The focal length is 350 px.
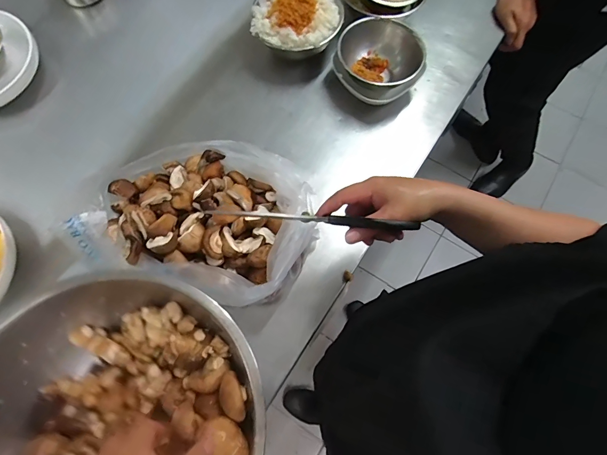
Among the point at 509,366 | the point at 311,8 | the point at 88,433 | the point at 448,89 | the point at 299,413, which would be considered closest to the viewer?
the point at 509,366

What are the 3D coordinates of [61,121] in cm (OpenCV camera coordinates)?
(-52.5, -23.0, 76.4)

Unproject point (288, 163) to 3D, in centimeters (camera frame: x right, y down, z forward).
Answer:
(-2.3, -9.8, 54.1)

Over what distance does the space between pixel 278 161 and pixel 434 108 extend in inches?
14.03

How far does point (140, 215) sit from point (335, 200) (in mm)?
279

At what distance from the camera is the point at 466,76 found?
0.717m

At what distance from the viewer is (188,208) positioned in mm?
536

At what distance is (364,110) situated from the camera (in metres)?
0.677

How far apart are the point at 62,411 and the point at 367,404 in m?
0.401

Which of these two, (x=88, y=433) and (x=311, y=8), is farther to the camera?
(x=311, y=8)

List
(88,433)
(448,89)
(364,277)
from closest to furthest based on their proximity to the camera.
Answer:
(88,433)
(448,89)
(364,277)

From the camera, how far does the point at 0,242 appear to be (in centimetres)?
53.9

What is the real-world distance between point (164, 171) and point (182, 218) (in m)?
0.103

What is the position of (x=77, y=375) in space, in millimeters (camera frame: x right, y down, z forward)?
(-296, 195, 461)

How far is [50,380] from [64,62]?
642 millimetres

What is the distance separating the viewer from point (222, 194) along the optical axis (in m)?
0.540

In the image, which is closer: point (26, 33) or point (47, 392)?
point (47, 392)

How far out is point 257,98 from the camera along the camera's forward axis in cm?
68.4

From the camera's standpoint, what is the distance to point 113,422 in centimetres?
41.2

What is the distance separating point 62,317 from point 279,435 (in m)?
1.056

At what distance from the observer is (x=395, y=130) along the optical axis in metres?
0.679

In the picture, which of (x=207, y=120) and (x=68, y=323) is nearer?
(x=68, y=323)

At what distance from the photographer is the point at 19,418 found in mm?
412
